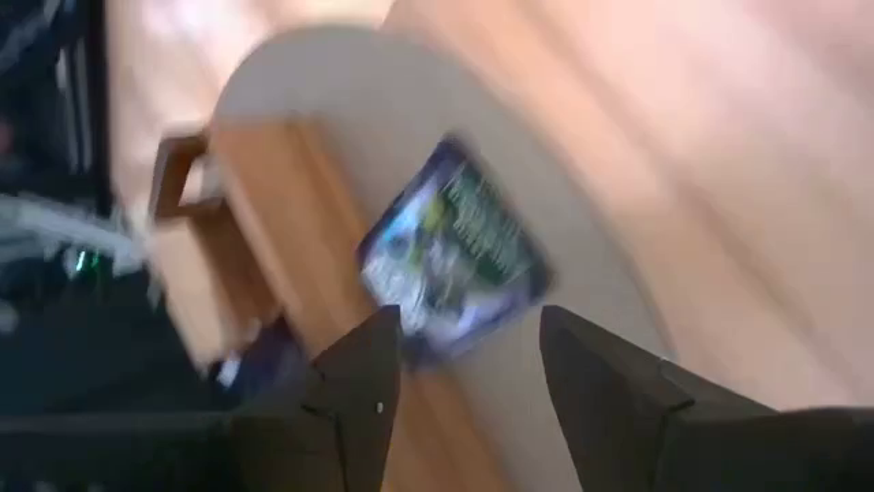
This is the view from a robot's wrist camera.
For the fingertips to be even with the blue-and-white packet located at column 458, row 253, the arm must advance 0.057 meters.
